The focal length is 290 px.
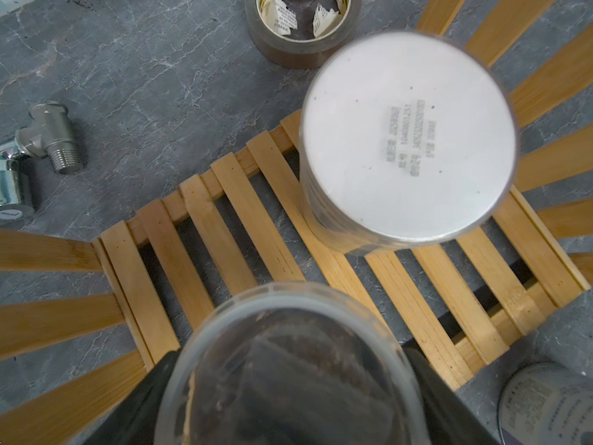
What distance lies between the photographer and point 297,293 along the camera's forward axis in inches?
3.00

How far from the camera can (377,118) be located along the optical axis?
0.115 m

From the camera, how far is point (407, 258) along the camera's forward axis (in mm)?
218

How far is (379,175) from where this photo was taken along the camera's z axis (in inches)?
4.41

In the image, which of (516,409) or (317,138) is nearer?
(317,138)

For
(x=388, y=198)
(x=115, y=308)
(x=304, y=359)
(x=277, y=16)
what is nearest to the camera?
(x=304, y=359)

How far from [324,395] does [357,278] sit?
0.453ft

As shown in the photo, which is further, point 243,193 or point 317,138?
point 243,193

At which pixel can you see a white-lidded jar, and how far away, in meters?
(406, 134), 0.114 meters

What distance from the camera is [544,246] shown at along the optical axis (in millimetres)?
210

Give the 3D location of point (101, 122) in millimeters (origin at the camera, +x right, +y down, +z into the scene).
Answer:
(-168, -81, 240)

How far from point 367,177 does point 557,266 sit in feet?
0.611

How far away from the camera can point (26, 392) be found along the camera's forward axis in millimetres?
210

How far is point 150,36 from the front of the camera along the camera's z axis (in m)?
0.253

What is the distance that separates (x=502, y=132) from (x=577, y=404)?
6.08 inches

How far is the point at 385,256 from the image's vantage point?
209 millimetres

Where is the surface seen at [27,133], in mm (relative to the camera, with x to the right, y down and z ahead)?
(-208, -64, 213)

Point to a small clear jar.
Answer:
[290, 380]

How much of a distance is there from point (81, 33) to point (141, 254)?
206mm
